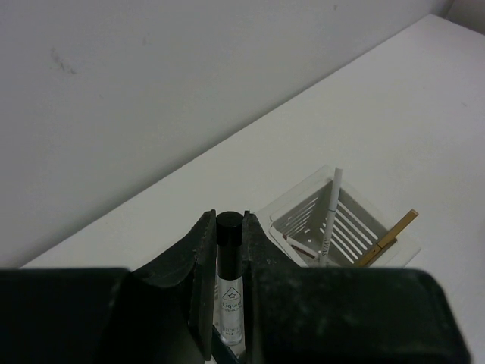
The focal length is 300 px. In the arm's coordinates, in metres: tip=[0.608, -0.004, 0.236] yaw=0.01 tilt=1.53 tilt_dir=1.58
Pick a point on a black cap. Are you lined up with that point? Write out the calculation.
Black cap: pixel (229, 220)
Where the gripper would land if lowered vertically: (231, 219)
Error right in the picture ~ 0.000 m
Error up in the picture ~ -0.004 m
Picture right, in the arm's axes = (cos(yaw), sin(yaw)) = (cos(0.01), sin(0.01)) = (1.000, 0.010)
Picture up, in the arm's axes = (-sin(yaw), cos(yaw)) = (-0.010, 1.000)
Move = error right * picture right + error up * picture up = 0.000 * (1.000, 0.010) + (-0.004) * (-0.010, 1.000) = (0.000, -0.004) m
Goal = tip + move = (0.608, -0.004) + (0.000, -0.004) = (0.608, -0.008) m
Distance to move = sqrt(0.000**2 + (-0.004)**2) = 0.004 m
Lined up (within 0.02 m)? 0.004 < 0.02, so yes
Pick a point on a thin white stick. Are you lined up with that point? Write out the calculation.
Thin white stick: pixel (337, 177)
Where the gripper would land if lowered vertically: (231, 219)
Error right in the picture ~ 0.087 m
Error up in the picture ~ 0.089 m
Picture right, in the arm's axes = (cos(yaw), sin(yaw)) = (cos(0.01), sin(0.01)) = (1.000, 0.010)
Picture up, in the arm's axes = (-sin(yaw), cos(yaw)) = (-0.010, 1.000)
Move = error right * picture right + error up * picture up = 0.087 * (1.000, 0.010) + 0.089 * (-0.010, 1.000) = (0.086, 0.090) m
Goal = tip + move = (0.608, -0.004) + (0.086, 0.090) = (0.694, 0.086) m
Distance to move = sqrt(0.086**2 + 0.090**2) = 0.124 m
Lined up (within 0.02 m)? 0.124 >= 0.02, so no
